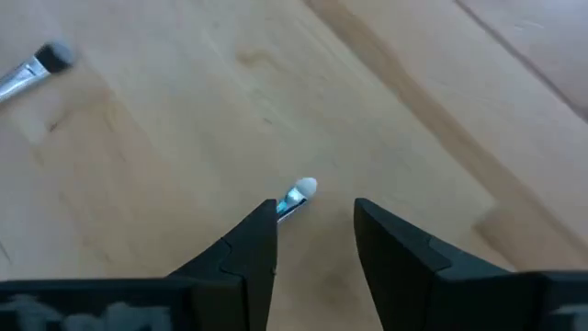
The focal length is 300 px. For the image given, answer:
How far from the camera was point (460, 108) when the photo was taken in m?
0.110

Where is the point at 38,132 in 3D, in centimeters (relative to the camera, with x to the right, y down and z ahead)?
(-11.1, -1.3, 12.9)

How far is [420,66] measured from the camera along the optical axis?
0.113m

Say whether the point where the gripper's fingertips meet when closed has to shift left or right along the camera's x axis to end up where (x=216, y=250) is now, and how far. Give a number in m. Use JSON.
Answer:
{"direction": "left", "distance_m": 0.028}

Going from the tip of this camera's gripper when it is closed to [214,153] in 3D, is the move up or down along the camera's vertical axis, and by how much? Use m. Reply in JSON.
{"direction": "up", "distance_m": 0.022}

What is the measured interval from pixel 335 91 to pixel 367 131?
0.020 metres

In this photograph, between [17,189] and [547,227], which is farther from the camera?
[17,189]

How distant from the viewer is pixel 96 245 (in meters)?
0.120

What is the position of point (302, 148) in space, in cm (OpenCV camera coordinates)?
(0.4, -0.5, 11.5)

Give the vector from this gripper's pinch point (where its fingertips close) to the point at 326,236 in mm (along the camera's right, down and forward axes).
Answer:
(2, 9, 1)

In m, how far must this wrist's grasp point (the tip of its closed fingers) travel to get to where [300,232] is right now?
0.010

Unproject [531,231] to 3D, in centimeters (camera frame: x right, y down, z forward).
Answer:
(8.2, 2.4, 10.2)

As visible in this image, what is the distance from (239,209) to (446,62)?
96 millimetres

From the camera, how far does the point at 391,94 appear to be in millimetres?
113

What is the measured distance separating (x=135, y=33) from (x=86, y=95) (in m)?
0.034

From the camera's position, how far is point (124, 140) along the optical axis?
124mm

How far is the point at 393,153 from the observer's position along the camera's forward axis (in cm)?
11.1

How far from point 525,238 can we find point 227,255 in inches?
3.98

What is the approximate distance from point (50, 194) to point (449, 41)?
0.566 feet

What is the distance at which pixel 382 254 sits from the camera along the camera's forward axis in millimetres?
79

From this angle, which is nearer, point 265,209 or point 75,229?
point 265,209

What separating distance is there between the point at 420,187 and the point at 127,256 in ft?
0.380

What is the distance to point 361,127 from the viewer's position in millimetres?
113

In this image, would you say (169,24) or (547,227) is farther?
(169,24)

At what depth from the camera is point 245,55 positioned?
0.122 m
